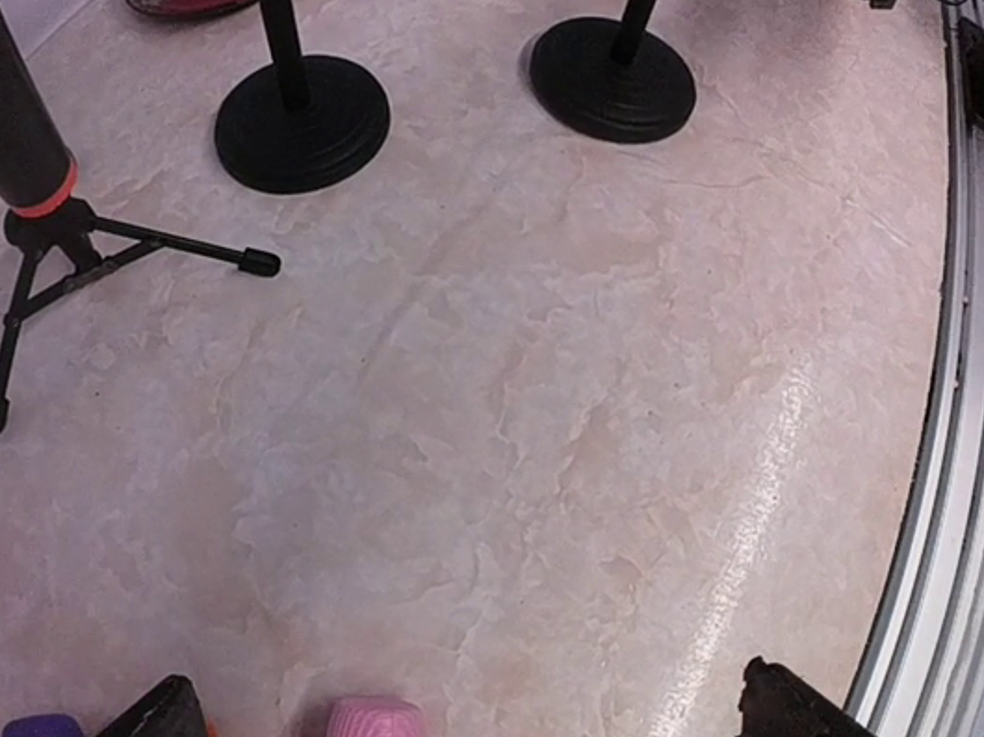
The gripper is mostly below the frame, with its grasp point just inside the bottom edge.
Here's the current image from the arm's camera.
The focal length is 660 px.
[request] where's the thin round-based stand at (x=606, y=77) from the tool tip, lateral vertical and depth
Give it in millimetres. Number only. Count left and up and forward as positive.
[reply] -90, 99, 367
